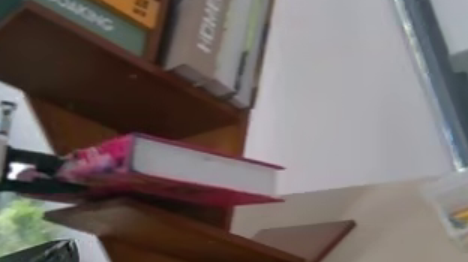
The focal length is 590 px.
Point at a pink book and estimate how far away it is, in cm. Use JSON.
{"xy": [141, 163], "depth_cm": 45.5}
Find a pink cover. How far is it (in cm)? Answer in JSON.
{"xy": [102, 166], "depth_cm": 47.7}
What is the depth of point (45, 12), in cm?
47.9
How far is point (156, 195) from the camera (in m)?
0.532
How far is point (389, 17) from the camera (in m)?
0.876
